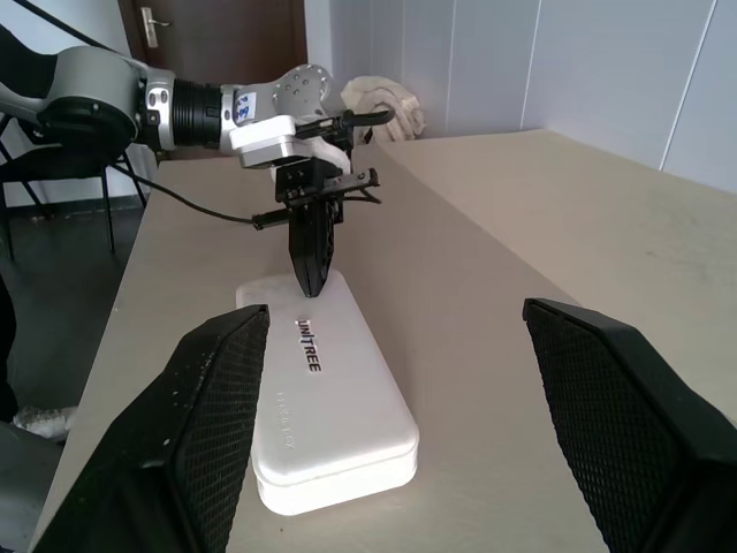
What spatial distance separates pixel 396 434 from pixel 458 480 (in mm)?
45

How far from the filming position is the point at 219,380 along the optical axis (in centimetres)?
7.1

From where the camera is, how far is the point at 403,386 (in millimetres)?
313

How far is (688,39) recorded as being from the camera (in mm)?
671

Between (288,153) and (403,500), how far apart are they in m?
0.233

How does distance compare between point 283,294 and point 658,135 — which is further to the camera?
point 658,135

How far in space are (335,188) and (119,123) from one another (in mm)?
169

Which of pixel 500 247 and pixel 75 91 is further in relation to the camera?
pixel 500 247

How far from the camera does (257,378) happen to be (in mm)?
92

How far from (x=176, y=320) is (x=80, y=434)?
118 millimetres

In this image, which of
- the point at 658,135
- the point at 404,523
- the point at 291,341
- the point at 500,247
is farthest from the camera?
the point at 658,135

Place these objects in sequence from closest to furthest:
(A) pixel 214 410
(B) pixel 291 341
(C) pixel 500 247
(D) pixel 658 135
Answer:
1. (A) pixel 214 410
2. (B) pixel 291 341
3. (C) pixel 500 247
4. (D) pixel 658 135

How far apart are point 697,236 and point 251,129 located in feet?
1.625

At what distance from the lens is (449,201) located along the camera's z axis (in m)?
0.608

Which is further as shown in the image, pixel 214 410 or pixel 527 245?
pixel 527 245

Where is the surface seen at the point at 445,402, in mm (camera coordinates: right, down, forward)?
(54, 84, 299)

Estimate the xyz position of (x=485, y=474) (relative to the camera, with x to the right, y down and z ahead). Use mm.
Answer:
(69, 112, 254)

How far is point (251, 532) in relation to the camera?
0.746 ft

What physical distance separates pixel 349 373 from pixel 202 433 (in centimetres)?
22.7

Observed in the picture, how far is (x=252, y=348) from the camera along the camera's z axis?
0.295ft

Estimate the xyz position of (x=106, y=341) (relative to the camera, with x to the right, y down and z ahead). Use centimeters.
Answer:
(-20.1, 5.3, 35.5)

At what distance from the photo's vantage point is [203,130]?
1.242ft

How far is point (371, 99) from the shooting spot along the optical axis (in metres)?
1.409
